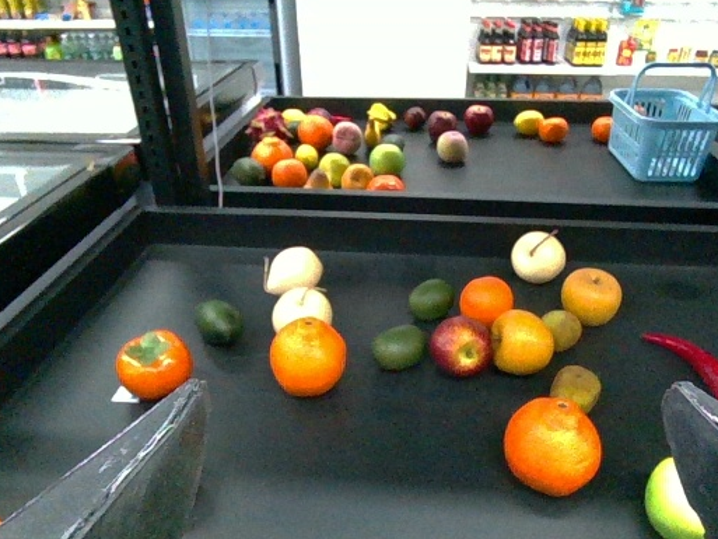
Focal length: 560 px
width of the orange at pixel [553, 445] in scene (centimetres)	9.9
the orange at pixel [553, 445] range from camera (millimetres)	558
